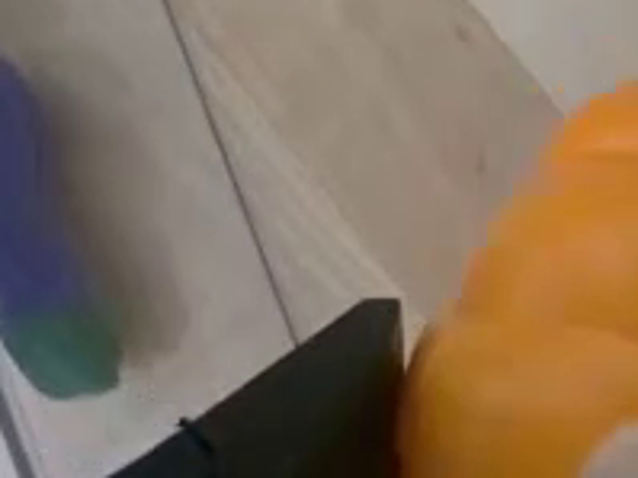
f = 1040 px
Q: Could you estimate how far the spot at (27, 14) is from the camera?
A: It's 23.1 cm away.
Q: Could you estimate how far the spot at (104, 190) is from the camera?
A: It's 23.2 cm away.
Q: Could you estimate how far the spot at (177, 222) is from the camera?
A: It's 22.6 cm away.
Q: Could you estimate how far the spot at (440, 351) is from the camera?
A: It's 9.1 cm away.
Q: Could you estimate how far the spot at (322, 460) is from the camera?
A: It's 7.5 cm away.
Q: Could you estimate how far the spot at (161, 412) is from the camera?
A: It's 23.9 cm away.
